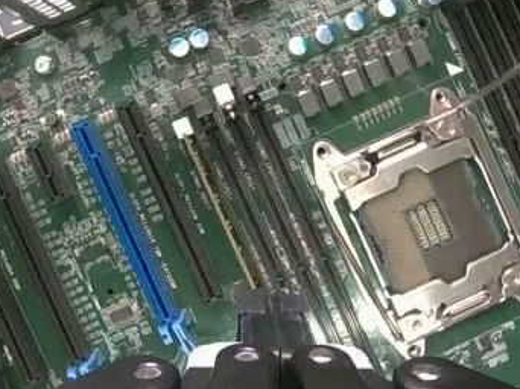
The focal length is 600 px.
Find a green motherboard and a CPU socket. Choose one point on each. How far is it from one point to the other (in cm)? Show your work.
Green motherboard: pixel (120, 93), depth ≈ 25.5 cm
CPU socket: pixel (421, 204), depth ≈ 25.6 cm
Difference across the image ≈ 13.7 cm
Depth difference = 25.6 - 25.5 = 0.1 cm
Straight-line distance = √(difference across the image² + depth difference²) = √(13.7² + 0.1²) = 13.7 cm
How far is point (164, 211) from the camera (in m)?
0.24
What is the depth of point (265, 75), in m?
0.26
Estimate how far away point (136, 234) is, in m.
0.24
